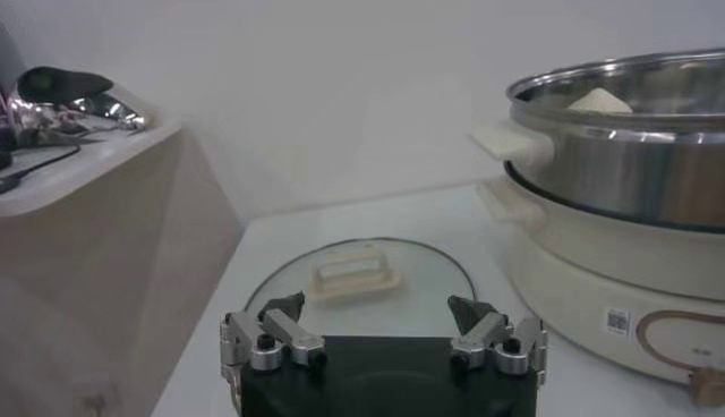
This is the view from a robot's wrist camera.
What's the z-distance of point column 434, row 232 from the camera? Measure in meters. Format: JSON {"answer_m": 0.565}
What's the z-distance of the cover at column 357, row 278 from the camera? Measure in meters. Format: JSON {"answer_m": 0.436}
What's the z-distance of the steamer at column 634, row 147 from the camera? Measure in meters. Format: JSON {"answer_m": 0.237}
What's the z-distance of point column 457, row 279 from the camera? Measure in meters. Format: JSON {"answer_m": 0.461}
What's the z-distance of point column 202, row 237 from the camera? Measure in meters. Format: JSON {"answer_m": 0.746}
What's the z-distance of point column 431, row 119 from the camera? Measure in meters. Format: JSON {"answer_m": 0.649}
